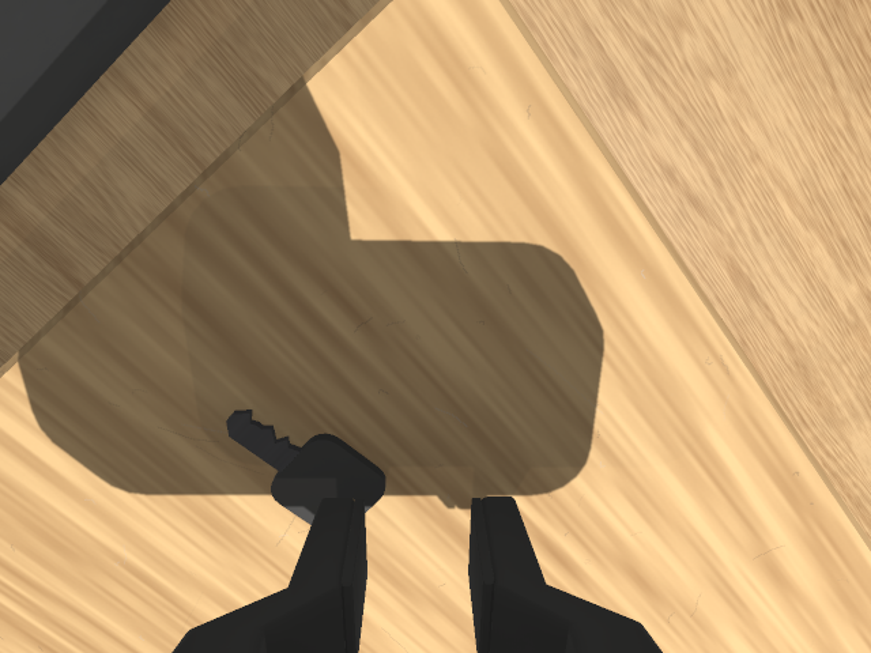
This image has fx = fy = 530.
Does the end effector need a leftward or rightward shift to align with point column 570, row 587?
Right

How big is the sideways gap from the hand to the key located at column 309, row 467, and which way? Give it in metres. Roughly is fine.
0.03 m to the left

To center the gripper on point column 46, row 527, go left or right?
Left

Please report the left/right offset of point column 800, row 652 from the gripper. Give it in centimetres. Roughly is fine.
12 cm to the right

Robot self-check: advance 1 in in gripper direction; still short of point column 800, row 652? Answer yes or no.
No

